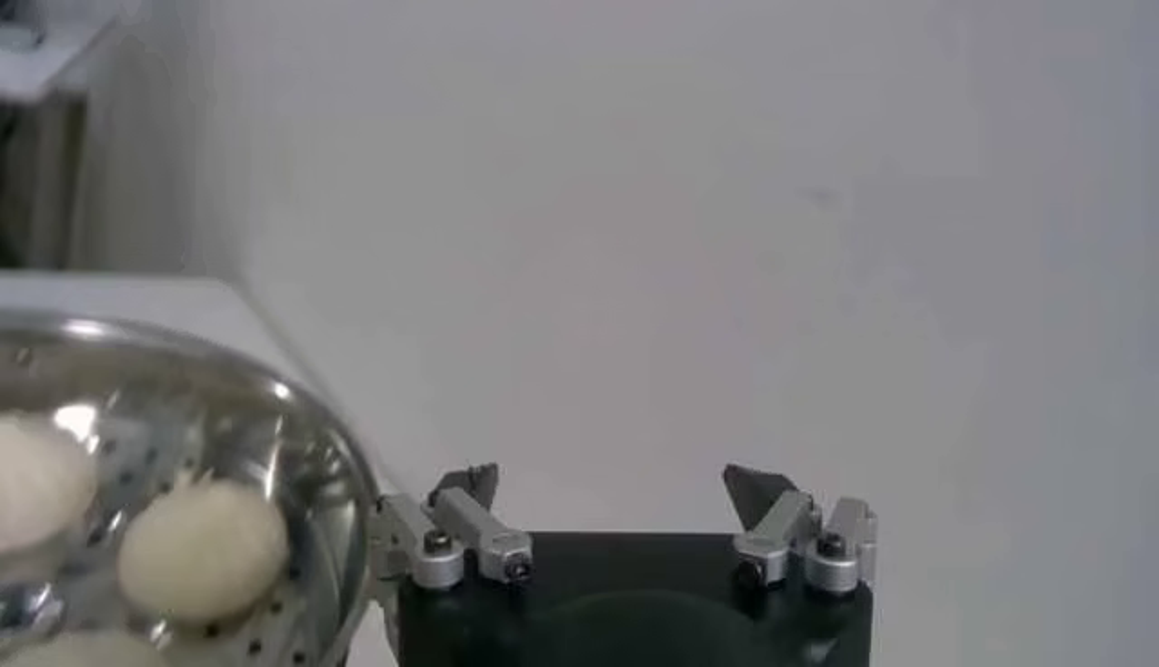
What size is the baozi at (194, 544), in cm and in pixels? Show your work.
Actual size ≈ 8.0 cm
Edge pixels: (152, 502), (253, 603)
Apparent size = √((253 - 152)² + (603 - 502)²) = 143 px
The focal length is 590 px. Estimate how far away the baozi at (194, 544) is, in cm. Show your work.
Distance from the camera = focal length · actual size / apparent size = 590 · 8.0 / 143 = 33.0 cm
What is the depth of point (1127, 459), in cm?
27.9
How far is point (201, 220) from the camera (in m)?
1.00
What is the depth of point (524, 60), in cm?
51.3
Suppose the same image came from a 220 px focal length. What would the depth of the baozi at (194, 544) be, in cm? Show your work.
Distance from the camera = focal length · actual size / apparent size = 220 · 8.0 / 143 = 12.3 cm
